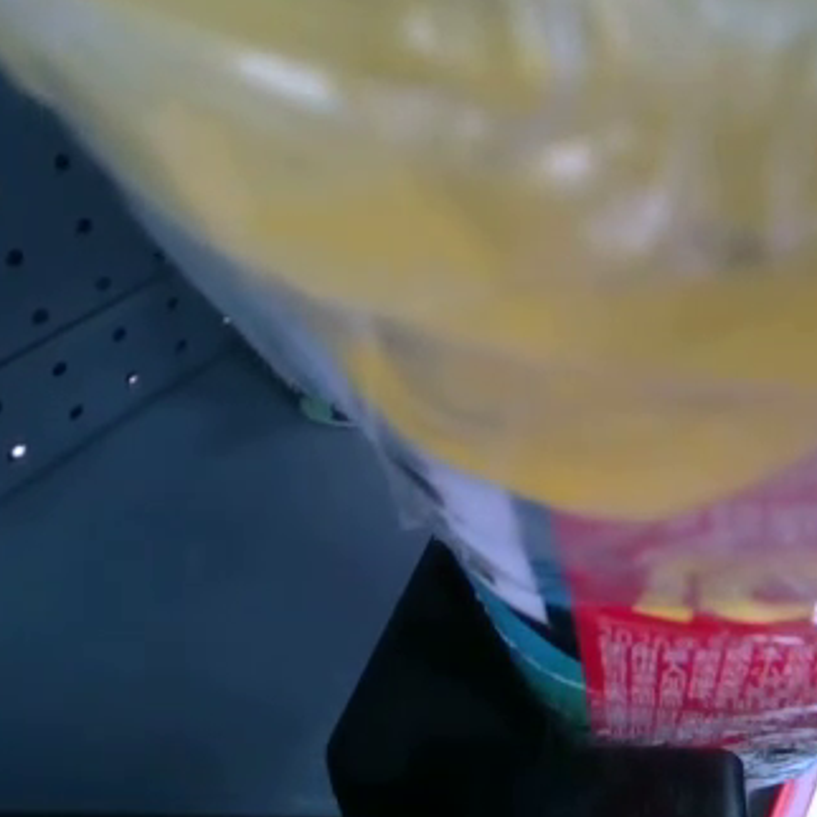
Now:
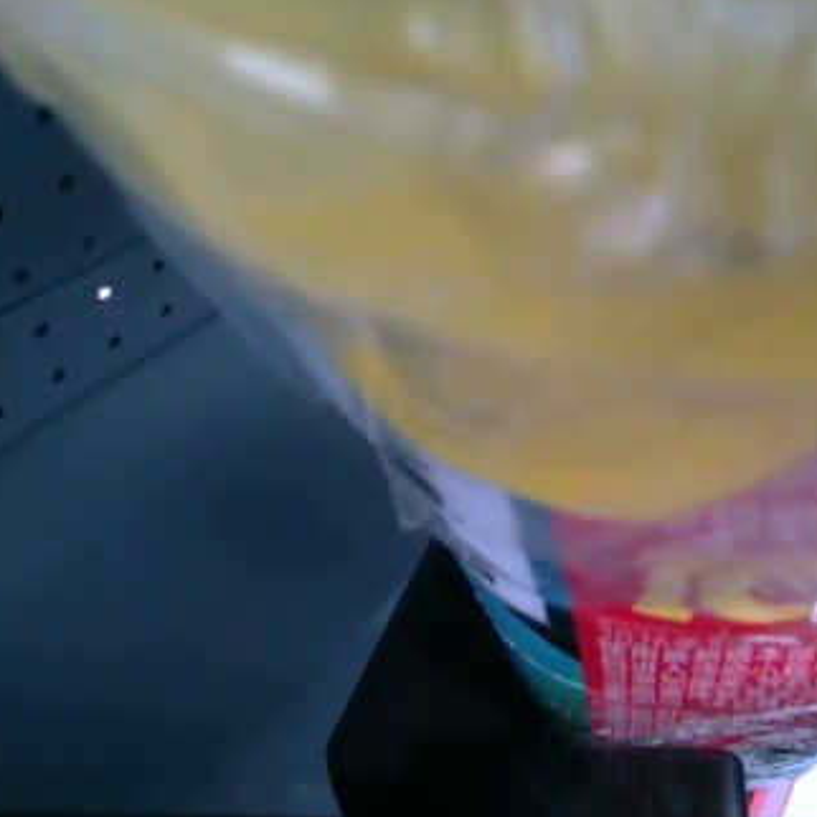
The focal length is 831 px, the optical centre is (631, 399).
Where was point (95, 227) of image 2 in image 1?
[110, 267]
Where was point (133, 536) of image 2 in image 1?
[149, 572]
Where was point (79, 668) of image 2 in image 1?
[99, 705]
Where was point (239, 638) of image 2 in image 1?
[255, 672]
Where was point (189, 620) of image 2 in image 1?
[205, 655]
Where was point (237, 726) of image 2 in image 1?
[254, 762]
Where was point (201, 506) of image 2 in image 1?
[216, 540]
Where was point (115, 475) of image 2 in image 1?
[131, 511]
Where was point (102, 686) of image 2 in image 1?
[121, 723]
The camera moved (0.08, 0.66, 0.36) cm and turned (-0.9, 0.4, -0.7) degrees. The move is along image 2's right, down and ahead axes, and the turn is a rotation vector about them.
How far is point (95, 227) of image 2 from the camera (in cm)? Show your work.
Same point in image 1: (110, 267)
Lens distortion: small
With the camera's turn undone = (110, 267) rotated by (0.9, -0.4, 0.7) degrees = (102, 247)
Parallax in y = 247 - 227 = 20 px
Pixels from centre = 247 - 399 = -152 px
Depth = (focal length × move down - pixels from centre × move ahead) / parallax = (831 × 0.66 - (-152) × 0.36) / 20 = (548.46 - (-54.72)) / 20 = 603.18 / 20 = 30.2 cm
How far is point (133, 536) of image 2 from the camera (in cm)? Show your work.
Same point in image 1: (149, 572)
Lens distortion: small
With the camera's turn undone = (149, 572) rotated by (0.9, -0.4, 0.7) degrees = (141, 553)
Parallax in y = 553 - 536 = 17 px
Pixels from centre = 553 - 399 = 154 px
Depth = (focal length × move down - pixels from centre × move ahead) / parallax = (831 × 0.66 - 154 × 0.36) / 17 = (548.46 - 55.44) / 17 = 493.02 / 17 = 29.0 cm
